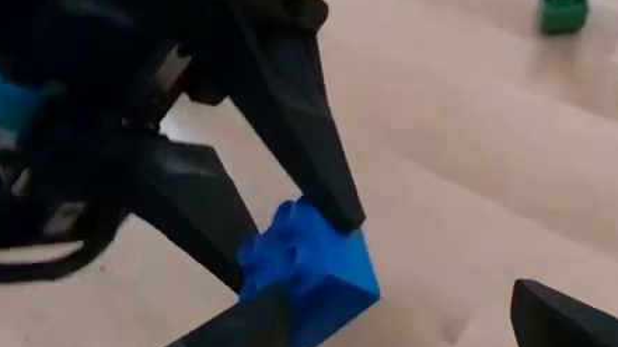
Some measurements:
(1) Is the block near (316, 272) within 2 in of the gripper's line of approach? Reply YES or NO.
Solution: YES.
